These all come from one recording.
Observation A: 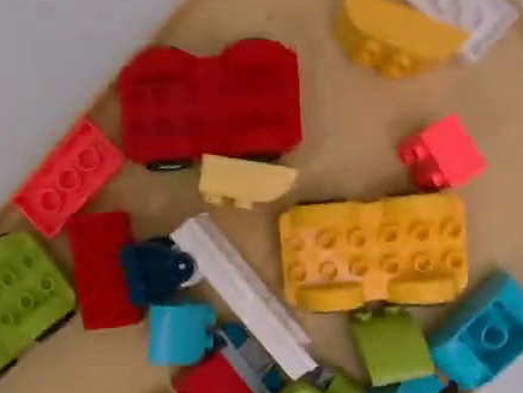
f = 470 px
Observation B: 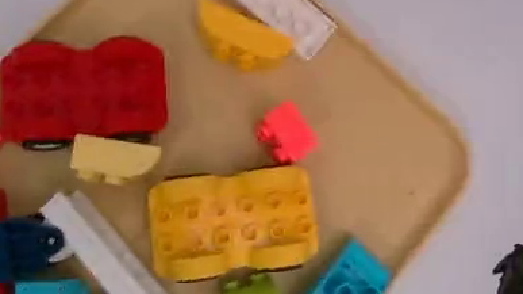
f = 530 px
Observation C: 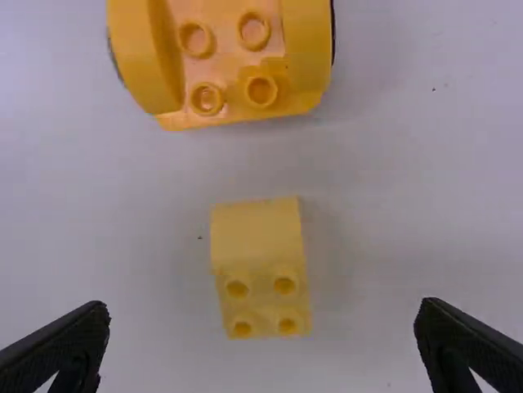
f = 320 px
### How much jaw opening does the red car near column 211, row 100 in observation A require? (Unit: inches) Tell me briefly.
I'd say 2.0 inches.

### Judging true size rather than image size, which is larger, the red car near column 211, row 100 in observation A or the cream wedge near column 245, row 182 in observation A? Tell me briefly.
I'd go with the red car.

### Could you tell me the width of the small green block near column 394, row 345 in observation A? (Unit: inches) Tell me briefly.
Roughly 1.3 inches.

